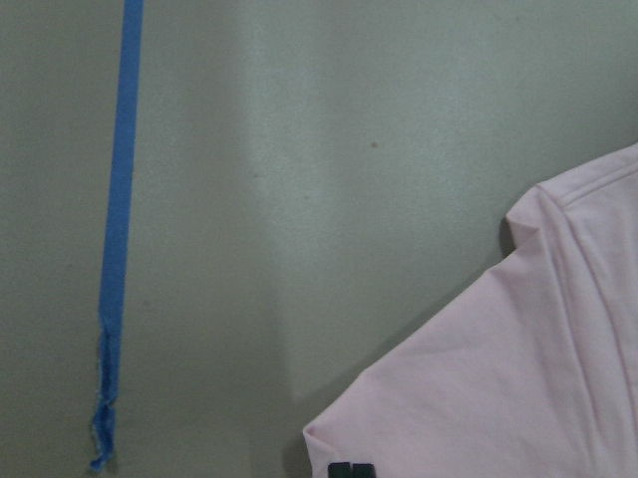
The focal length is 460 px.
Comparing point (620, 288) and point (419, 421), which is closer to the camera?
point (419, 421)

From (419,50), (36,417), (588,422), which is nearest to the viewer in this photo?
(36,417)

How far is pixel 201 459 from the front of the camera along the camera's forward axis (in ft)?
0.602

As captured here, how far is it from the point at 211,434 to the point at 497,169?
186 millimetres

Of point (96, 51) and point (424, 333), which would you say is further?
point (96, 51)

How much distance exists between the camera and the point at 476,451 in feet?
0.644

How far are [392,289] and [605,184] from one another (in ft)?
0.436

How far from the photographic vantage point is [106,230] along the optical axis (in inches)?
8.14

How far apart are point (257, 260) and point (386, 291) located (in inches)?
2.39

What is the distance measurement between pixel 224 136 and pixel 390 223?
0.091 metres

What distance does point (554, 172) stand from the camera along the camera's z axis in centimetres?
24.4

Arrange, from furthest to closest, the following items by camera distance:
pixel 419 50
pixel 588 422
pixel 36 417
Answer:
pixel 419 50
pixel 588 422
pixel 36 417

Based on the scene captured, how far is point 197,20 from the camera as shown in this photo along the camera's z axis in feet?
0.809

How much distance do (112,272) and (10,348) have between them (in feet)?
0.159

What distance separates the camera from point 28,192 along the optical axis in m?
0.208

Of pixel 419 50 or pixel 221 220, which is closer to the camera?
pixel 221 220

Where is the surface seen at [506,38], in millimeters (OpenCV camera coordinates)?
(108, -118, 268)

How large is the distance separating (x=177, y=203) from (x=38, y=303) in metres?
0.071

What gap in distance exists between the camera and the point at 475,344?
0.692 feet

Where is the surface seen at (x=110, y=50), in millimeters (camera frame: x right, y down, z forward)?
(-106, -97, 235)

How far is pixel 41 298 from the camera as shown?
0.639ft

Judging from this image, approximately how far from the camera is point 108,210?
0.210m

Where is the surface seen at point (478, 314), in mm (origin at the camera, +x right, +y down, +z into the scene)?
(74, 34, 216)
